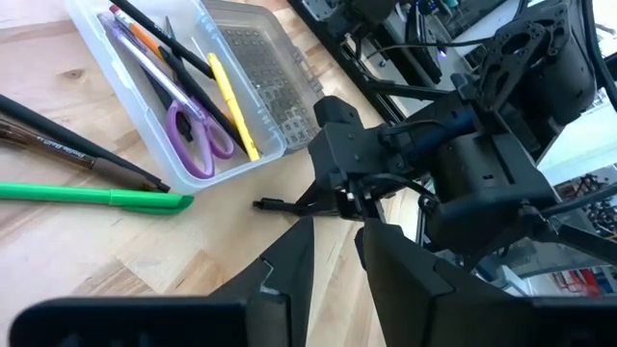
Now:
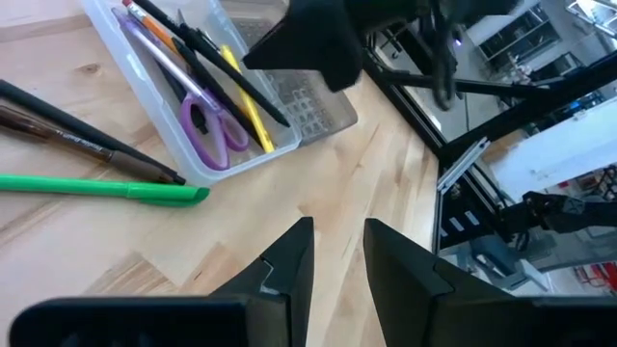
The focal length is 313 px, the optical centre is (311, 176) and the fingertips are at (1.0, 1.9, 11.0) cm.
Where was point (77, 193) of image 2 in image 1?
[58, 200]
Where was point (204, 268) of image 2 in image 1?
[187, 276]
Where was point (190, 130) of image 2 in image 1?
[175, 138]
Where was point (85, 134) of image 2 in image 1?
[67, 141]
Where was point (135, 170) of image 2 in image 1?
[118, 177]
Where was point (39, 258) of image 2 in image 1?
[16, 266]
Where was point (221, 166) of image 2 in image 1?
[205, 174]
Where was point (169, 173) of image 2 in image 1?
[153, 181]
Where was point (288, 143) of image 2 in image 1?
[274, 151]
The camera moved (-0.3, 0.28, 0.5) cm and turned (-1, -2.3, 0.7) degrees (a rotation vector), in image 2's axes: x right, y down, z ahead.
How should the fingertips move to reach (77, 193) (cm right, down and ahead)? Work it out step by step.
Same point in image 1: (58, 200)
Lens distortion: small
Corrected for the turn = (58, 200) rotated by (1, 2.3, -0.7) degrees = (79, 197)
Shift in y = 197 − 193 = 4 px, too small to triangulate
Depth by eye ≈ 21.0 cm
Right of the camera ≈ -15.9 cm
Down from the camera ≈ 1.1 cm
From the fingertips = (right, down, depth) − fingertips = (-15.9, 1.1, 21.0) − (1.0, 1.9, 11.0) = (-16.9, -0.8, 10.0) cm
Between the fingers? no
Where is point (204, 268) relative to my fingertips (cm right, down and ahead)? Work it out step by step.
Same point in image 1: (187, 276)
Lens distortion: small
Corrected for the turn = (187, 276) rotated by (1, 2.3, -0.7) degrees = (203, 270)
Shift in y = 270 − 268 = 2 px, too small to triangulate
Depth by eye ≈ 24.9 cm
Right of the camera = (x − centre x) × depth ÷ focal length = (204 − 311) × 24.9 ÷ 313 = -8.5 cm
Down from the camera = (y − centre y) × depth ÷ focal length = (268 − 176) × 24.9 ÷ 313 = 7.3 cm
From the fingertips = (right, down, depth) − fingertips = (-8.5, 7.3, 24.9) − (1.0, 1.9, 11.0) = (-9.5, 5.4, 13.9) cm
Between the fingers? no
